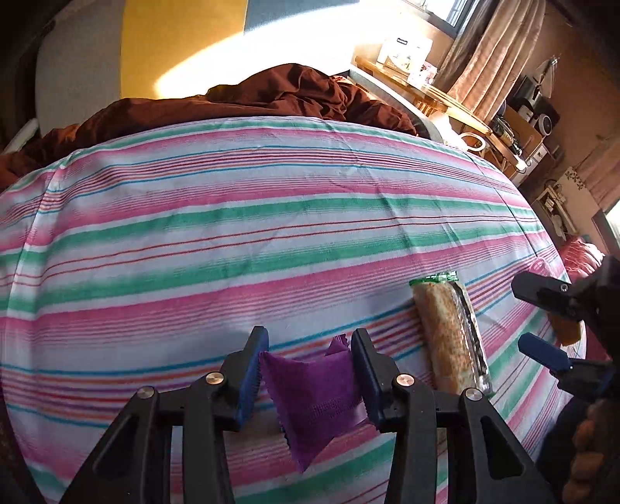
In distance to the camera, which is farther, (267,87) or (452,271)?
(267,87)

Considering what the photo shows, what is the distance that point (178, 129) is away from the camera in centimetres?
20.0

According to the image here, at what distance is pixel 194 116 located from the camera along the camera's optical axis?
218 mm

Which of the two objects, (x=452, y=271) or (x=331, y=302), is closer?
(x=331, y=302)

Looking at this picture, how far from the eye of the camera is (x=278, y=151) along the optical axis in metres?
0.210

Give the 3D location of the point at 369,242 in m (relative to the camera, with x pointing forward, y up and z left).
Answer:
(0.180, 0.022, -0.047)

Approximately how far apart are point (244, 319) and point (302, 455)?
78 mm

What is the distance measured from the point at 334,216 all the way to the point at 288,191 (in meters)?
0.043

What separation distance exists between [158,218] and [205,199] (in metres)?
0.039

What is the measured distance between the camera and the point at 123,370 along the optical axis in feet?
0.302

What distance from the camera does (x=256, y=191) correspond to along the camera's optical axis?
177mm

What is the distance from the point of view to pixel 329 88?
0.382 meters

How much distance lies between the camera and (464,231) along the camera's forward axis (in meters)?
0.228

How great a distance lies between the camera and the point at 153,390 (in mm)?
61

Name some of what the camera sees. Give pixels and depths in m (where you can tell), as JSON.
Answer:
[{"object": "brown blanket", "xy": [252, 105]}, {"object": "clear-wrapped cereal bar", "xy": [450, 333]}, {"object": "purple packet", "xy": [318, 392], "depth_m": 0.091}, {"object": "wooden side table", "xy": [438, 93]}, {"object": "striped cloth", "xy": [233, 233], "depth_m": 0.154}]

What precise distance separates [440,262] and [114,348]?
253 millimetres

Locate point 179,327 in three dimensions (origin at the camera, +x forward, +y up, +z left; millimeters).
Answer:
(115, -31, 71)

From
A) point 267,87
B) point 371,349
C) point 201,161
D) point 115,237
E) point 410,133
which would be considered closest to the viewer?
point 371,349
